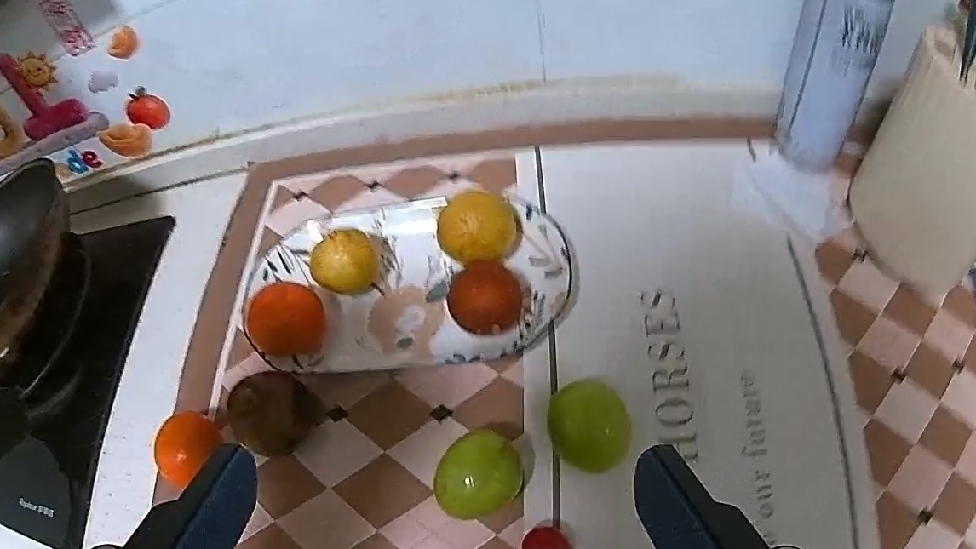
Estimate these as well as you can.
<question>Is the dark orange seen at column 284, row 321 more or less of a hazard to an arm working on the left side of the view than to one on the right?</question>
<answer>More.</answer>
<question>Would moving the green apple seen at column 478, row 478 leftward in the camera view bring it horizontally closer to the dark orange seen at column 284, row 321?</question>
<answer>Yes.</answer>
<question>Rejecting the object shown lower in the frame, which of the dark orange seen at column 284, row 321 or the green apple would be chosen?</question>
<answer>The dark orange.</answer>
